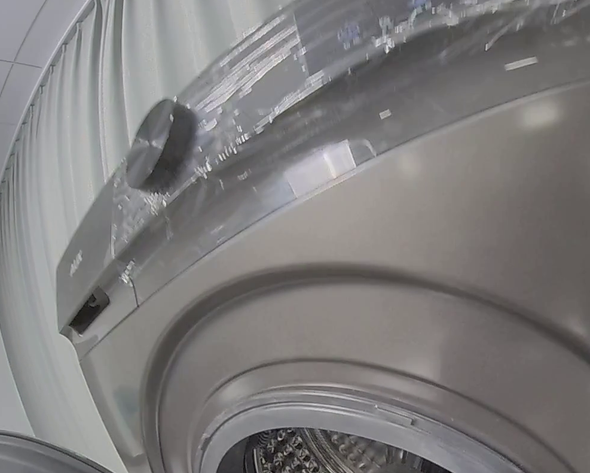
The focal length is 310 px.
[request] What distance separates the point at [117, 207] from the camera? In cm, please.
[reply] 24.5
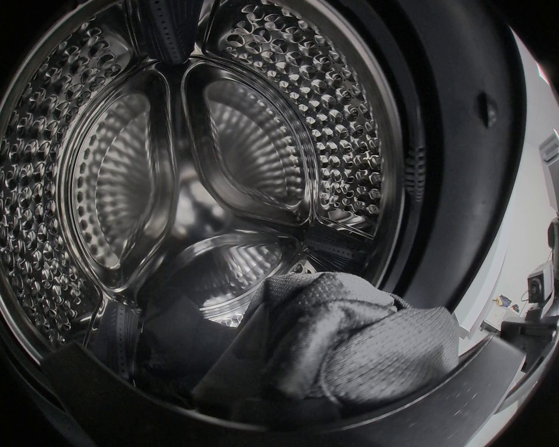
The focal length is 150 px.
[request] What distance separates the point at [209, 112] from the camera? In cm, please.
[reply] 19.1
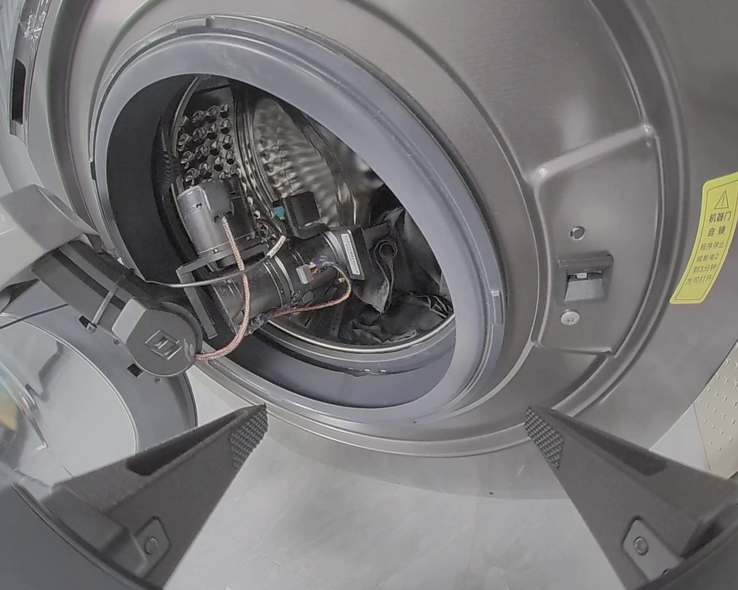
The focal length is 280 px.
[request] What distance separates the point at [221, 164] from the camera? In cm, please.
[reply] 39.6
